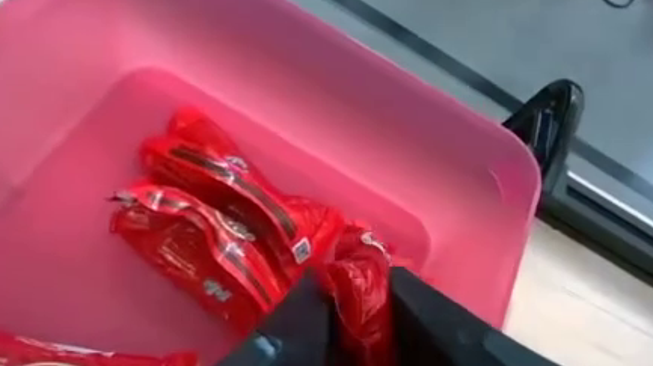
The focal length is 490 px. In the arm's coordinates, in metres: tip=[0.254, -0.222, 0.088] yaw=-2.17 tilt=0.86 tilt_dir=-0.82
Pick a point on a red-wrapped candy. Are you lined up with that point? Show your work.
Red-wrapped candy: pixel (359, 317)
Where the gripper would land if lowered straight down: (288, 362)
Gap right in the picture ≈ -0.008 m (as if seen from straight overhead; perspective puts the point's pixel right of the landing spot)
Gap up in the picture ≈ -0.010 m (as if seen from straight overhead; perspective puts the point's pixel above the landing spot)
Picture right, in the arm's axes = (cos(yaw), sin(yaw)) = (cos(-2.17), sin(-2.17)) = (-0.564, -0.826)
Picture up, in the arm's axes = (-sin(yaw), cos(yaw)) = (0.826, -0.564)
Move = gap right · picture right + gap up · picture up = -0.008 · (-0.564, -0.826) + (-0.010) · (0.826, -0.564) = (-0.004, 0.012) m
New position = tip + move = (0.254, -0.222) + (-0.004, 0.012) = (0.250, -0.210) m
Distance to move = √((-0.004)² + 0.012²) = 0.013 m
Lined up (within 0.02 m)? 0.013 < 0.02, so yes
